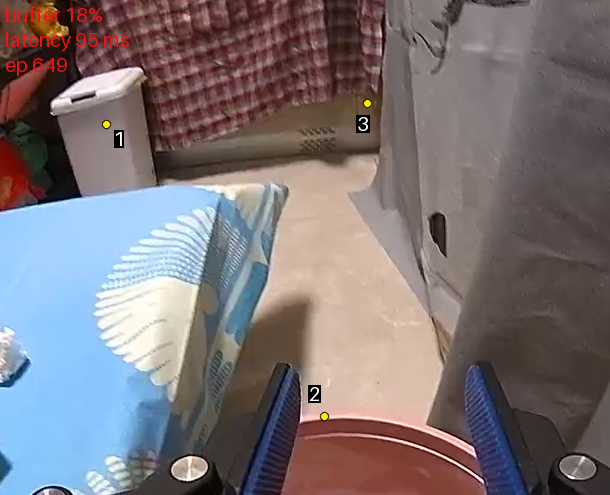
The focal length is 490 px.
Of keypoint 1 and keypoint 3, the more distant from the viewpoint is keypoint 3.
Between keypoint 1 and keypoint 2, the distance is 94.9 cm.
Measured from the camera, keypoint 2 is 31.7 cm away.
